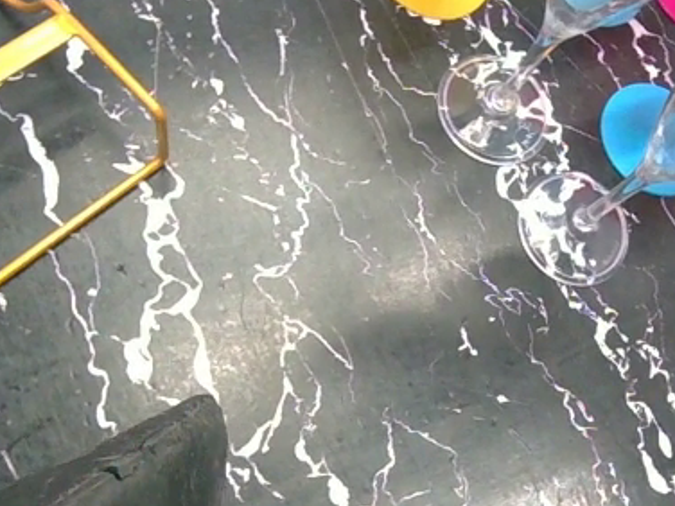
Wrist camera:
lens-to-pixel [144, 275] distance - 38.5 cm
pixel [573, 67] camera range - 46.7 cm
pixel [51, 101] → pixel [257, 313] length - 14.0 cm
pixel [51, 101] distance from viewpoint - 40.4 cm
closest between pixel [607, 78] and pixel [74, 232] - pixel [74, 232]
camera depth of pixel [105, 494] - 10.5 cm
